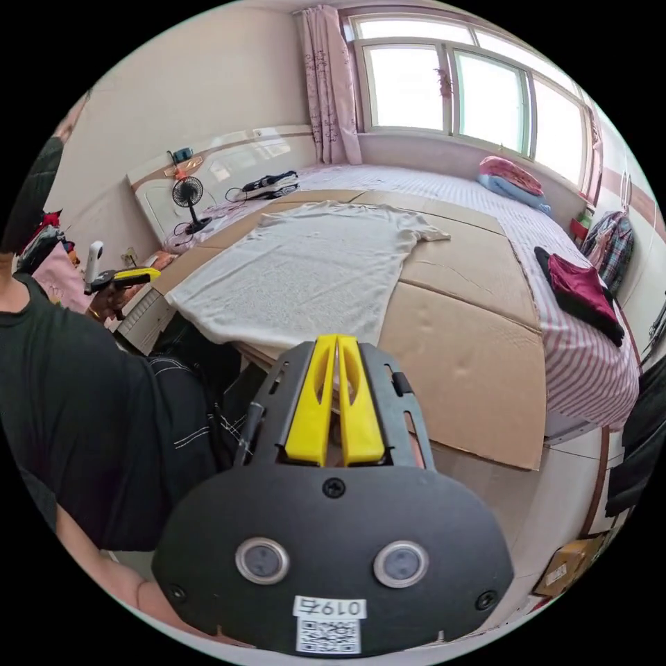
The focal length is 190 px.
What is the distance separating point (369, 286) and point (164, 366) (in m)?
0.457

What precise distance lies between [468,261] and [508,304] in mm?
161

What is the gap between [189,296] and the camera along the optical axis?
1.444 feet

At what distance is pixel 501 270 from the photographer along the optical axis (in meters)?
0.383

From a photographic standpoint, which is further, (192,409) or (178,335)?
(178,335)

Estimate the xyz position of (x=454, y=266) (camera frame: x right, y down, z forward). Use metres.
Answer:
(0.291, -0.175, 0.401)

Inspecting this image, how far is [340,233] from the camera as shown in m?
0.532

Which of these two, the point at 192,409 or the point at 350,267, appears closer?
the point at 192,409

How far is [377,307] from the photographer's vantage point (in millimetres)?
330

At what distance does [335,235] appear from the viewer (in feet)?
1.726

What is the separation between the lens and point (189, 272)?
0.533 m

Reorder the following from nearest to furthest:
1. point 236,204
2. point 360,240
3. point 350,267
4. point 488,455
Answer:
point 488,455 → point 350,267 → point 360,240 → point 236,204

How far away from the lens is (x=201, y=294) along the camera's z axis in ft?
1.429

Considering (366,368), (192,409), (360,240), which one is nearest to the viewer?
(366,368)

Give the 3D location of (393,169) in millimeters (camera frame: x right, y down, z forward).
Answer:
(600, -1701, 1481)

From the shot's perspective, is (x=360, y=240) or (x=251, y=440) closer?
(x=251, y=440)

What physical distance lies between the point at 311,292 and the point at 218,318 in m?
0.208

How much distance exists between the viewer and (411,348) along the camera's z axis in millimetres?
285

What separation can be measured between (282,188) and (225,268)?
1.006 meters

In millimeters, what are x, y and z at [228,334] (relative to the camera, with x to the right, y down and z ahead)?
(-204, -8, 345)

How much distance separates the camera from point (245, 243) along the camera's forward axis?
57.5 cm

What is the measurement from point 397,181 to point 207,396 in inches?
66.41

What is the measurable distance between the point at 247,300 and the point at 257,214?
0.713 meters
